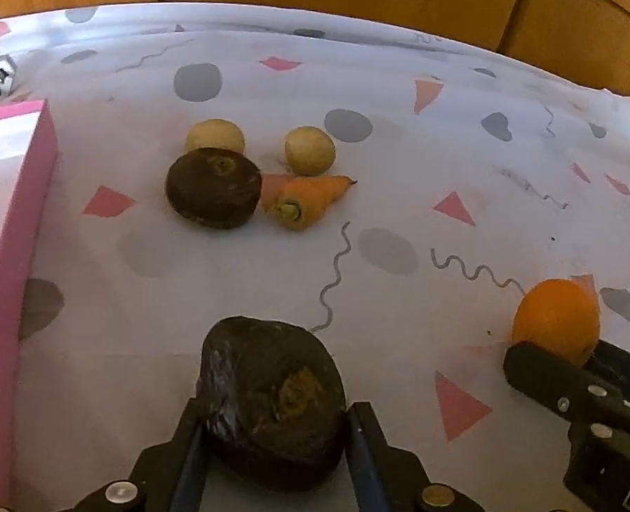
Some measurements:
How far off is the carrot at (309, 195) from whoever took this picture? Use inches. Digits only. 7.4
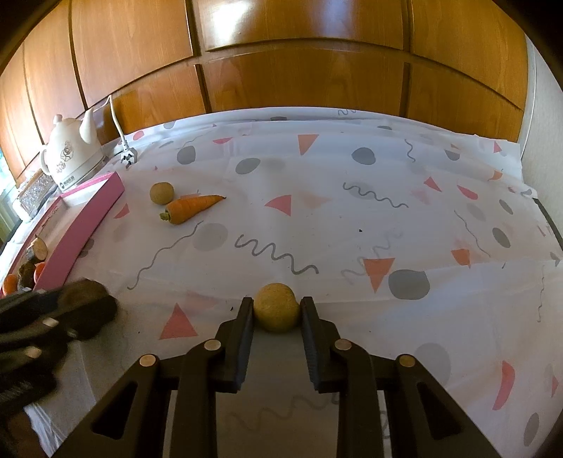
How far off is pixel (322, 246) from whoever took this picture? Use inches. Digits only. 6.1
